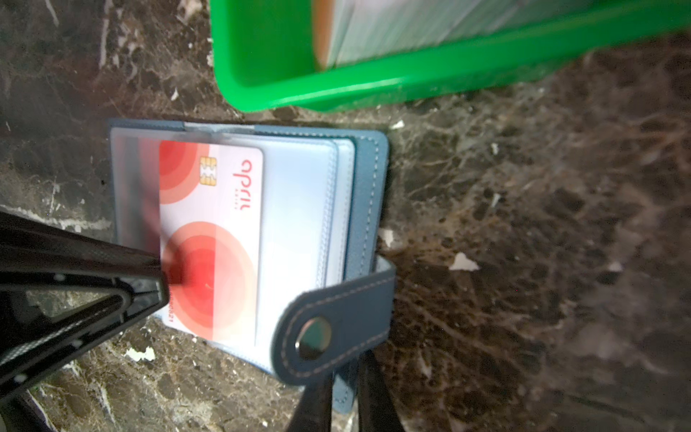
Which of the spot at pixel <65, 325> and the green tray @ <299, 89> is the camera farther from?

the spot at pixel <65, 325>

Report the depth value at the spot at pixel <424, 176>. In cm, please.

roughly 8.5 cm

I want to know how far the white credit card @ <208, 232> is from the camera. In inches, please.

roughly 4.3 in

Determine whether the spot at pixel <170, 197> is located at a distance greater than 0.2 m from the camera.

nope

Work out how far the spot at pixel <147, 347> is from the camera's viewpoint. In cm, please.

roughly 15.8 cm

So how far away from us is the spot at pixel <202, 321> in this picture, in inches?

roughly 4.6 in

